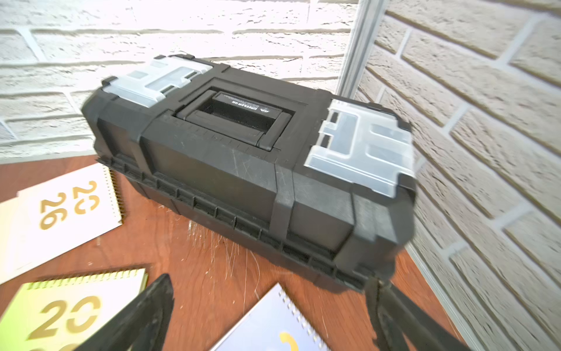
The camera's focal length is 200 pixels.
With the camera at the origin and axes x right, y down, z forward, what are the coordinates of the lime green calendar in mm?
(-273, 165, 249)
